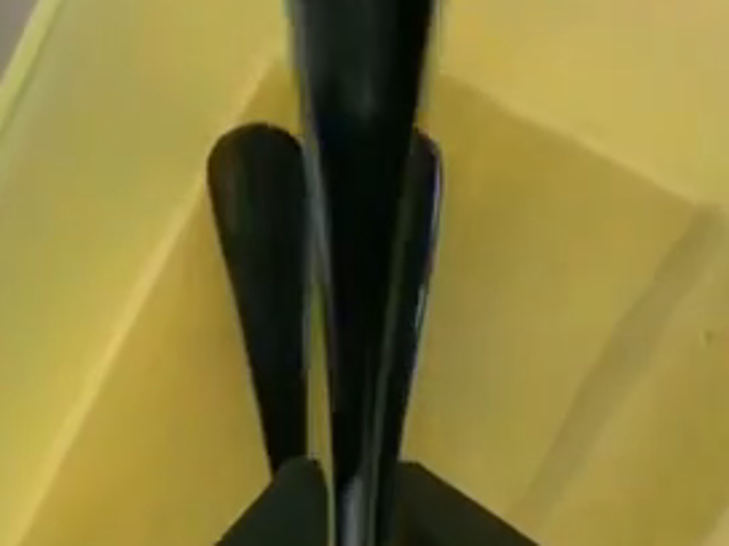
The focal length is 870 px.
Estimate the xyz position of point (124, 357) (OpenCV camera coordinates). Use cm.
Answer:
(-4.4, 1.6, 15.6)

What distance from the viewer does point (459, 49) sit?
6.12 inches

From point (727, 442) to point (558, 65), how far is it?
7.1 centimetres

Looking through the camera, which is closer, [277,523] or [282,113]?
[277,523]

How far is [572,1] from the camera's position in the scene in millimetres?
155

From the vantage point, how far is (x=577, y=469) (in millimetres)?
155

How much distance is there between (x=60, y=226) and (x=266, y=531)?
0.095 meters

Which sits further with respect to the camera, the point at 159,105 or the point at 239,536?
the point at 159,105

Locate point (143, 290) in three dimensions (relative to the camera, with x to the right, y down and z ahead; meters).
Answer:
(-0.041, 0.003, 0.156)

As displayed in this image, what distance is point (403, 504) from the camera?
9.4 centimetres

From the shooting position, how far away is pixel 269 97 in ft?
0.511

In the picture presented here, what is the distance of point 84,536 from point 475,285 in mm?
86

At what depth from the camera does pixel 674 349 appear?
0.509 ft

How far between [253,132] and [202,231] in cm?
2.0

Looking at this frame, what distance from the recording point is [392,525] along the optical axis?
98 millimetres

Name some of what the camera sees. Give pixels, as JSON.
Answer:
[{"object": "dark utensil", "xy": [363, 68]}]

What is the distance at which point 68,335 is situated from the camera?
156 millimetres
